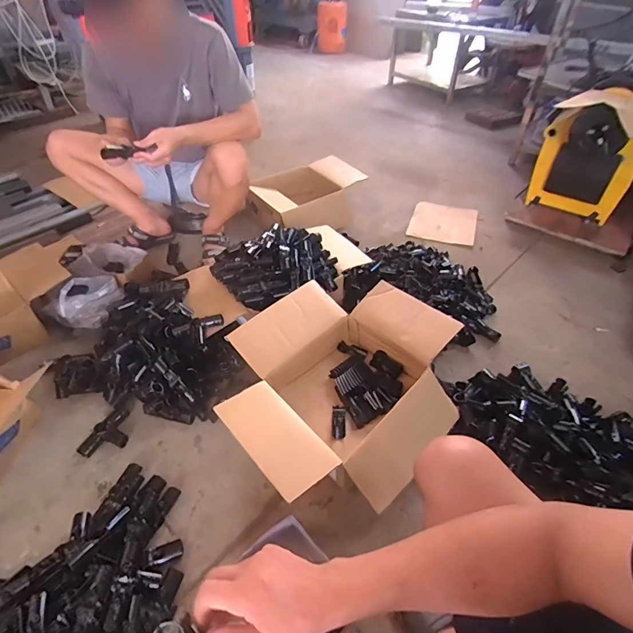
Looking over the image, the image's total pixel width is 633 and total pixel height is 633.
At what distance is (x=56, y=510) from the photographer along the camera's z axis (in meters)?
0.837

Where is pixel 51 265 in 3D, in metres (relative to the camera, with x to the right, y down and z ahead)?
(-0.787, -0.150, 1.192)

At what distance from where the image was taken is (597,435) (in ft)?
2.983

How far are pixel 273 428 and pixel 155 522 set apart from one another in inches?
11.77

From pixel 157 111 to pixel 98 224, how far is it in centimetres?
57.6

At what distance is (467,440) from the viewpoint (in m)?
0.546

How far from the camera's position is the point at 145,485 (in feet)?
2.800

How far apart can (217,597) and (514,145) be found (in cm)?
242.4

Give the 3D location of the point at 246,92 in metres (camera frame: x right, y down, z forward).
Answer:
(-0.218, -0.704, 1.262)

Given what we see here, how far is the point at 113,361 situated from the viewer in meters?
1.016

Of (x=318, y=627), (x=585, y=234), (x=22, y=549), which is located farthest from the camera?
(x=585, y=234)

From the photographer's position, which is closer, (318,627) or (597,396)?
(318,627)

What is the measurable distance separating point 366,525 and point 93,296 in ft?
3.151

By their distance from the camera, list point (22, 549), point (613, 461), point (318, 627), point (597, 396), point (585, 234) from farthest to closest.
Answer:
point (585, 234) → point (597, 396) → point (613, 461) → point (22, 549) → point (318, 627)

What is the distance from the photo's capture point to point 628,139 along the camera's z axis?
1.358 metres

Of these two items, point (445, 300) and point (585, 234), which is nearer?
point (445, 300)

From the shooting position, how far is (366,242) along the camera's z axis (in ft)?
5.132

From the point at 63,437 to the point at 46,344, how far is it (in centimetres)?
35.6

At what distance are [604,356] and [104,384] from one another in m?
1.411

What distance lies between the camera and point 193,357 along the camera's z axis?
1011mm

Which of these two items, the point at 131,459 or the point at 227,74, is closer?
the point at 131,459

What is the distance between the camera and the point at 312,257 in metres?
1.154

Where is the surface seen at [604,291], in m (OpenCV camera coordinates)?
(1.032, -0.091, 1.439)
